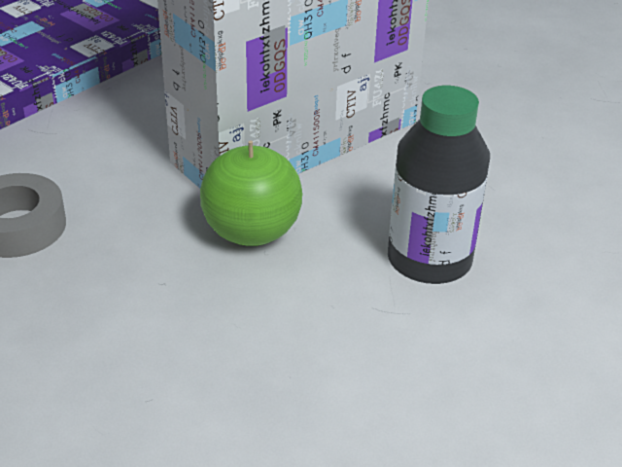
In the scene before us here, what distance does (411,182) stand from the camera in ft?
1.770

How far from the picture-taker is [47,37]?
2.446 ft

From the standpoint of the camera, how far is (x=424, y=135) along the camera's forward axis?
0.531 metres

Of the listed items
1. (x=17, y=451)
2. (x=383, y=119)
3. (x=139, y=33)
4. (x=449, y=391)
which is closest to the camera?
(x=17, y=451)

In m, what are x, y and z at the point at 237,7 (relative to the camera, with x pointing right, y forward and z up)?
(-0.040, 0.550, 0.124)

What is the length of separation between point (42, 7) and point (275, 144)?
0.897 ft

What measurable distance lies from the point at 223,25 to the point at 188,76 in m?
0.054

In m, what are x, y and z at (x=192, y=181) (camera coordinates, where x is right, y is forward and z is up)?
(-0.076, 0.644, 0.034)

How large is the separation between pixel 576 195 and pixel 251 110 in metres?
0.219

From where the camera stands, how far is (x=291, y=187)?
0.573 m

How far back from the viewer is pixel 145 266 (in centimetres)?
58.1

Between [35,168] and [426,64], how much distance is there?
0.307 meters

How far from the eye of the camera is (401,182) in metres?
0.547

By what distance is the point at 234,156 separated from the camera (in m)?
0.575

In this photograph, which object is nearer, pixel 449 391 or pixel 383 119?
pixel 449 391

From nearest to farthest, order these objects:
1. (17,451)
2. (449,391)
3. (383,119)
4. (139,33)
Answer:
(17,451) < (449,391) < (383,119) < (139,33)

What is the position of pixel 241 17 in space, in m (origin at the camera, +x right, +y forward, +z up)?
(-0.039, 0.556, 0.120)

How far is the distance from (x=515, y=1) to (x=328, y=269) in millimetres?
393

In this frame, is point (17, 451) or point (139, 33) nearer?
point (17, 451)

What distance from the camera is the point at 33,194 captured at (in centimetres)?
60.8

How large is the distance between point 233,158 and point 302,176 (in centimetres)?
9.0

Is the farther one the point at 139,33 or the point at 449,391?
the point at 139,33

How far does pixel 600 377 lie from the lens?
0.521 meters
